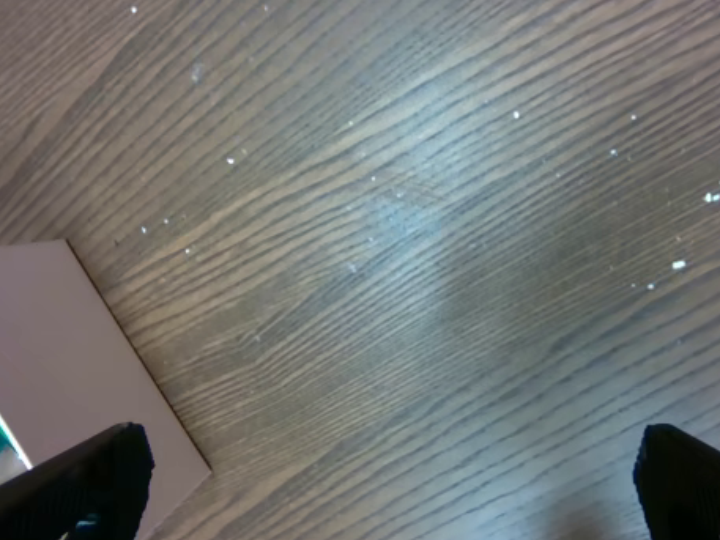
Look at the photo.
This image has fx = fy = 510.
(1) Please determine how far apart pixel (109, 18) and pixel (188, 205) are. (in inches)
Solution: I'd say 4.9 in.
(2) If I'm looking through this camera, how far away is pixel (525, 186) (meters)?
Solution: Around 0.274 m.
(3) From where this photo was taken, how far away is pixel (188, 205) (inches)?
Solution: Close to 12.8 in.
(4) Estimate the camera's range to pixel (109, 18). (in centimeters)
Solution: Close to 32.0 cm.
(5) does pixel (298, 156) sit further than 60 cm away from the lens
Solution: No
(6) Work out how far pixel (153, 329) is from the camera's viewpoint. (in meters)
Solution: About 0.345 m.
